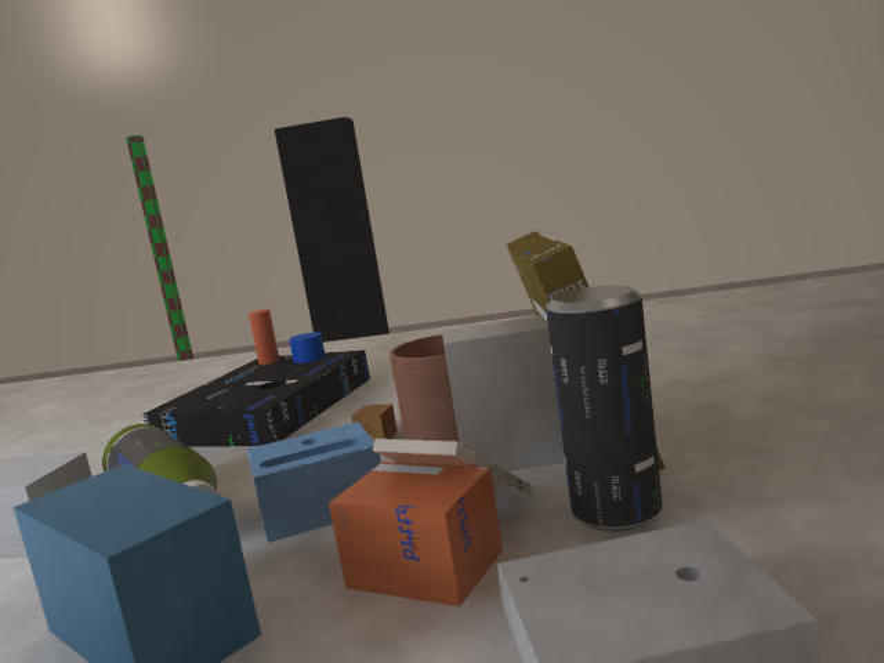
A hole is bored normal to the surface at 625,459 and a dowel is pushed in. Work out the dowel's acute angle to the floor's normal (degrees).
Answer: 90
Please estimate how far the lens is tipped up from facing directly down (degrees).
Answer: 79
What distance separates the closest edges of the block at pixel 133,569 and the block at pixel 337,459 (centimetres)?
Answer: 6.2
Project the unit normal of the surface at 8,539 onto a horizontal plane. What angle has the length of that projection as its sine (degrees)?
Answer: 90
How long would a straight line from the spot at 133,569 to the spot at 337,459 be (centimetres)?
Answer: 17.1
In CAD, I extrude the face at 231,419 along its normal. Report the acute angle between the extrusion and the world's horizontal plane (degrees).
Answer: 0
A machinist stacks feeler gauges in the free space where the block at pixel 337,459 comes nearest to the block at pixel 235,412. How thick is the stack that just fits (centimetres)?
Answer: 13.3
